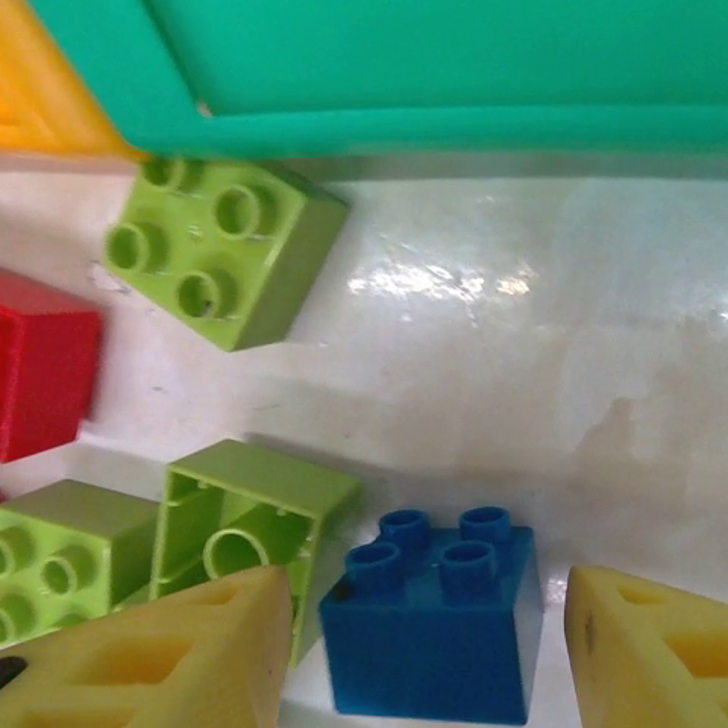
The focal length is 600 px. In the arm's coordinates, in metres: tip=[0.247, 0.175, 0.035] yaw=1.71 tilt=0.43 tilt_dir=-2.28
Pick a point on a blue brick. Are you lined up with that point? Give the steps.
Blue brick: at (433, 615)
Where the gripper would land: (428, 595)
Gap right in the image ~ 0.001 m
Gap up in the image ~ -0.001 m
Image right, in the arm's axes = (cos(yaw), sin(yaw)) = (cos(1.71), sin(1.71)) = (-0.139, 0.990)
Image up, in the arm's axes = (-sin(yaw), cos(yaw)) = (-0.990, -0.139)
Move = gap right * image right + gap up * image up = 0.001 * (-0.139, 0.990) + (-0.001) * (-0.990, -0.139) = (0.001, 0.001) m
Target = tip + move = (0.247, 0.175) + (0.001, 0.001) = (0.248, 0.176) m
Length of the move = sqrt(0.001**2 + 0.001**2) = 0.001 m
Lined up (within 0.02 m)? 0.001 < 0.02, so yes
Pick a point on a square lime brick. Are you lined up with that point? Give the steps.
Square lime brick: at (223, 241)
Where the gripper would land: (428, 595)
Gap right in the image ~ -0.039 m
Gap up in the image ~ 0.056 m
Image right, in the arm's axes = (cos(yaw), sin(yaw)) = (cos(1.71), sin(1.71)) = (-0.139, 0.990)
Image up, in the arm's axes = (-sin(yaw), cos(yaw)) = (-0.990, -0.139)
Move = gap right * image right + gap up * image up = -0.039 * (-0.139, 0.990) + 0.056 * (-0.990, -0.139) = (-0.050, -0.046) m
Target = tip + move = (0.247, 0.175) + (-0.050, -0.046) = (0.197, 0.129) m
Length of the move = sqrt((-0.050)**2 + (-0.046)**2) = 0.068 m
Lined up (within 0.02 m)? 0.068 >= 0.02, so no
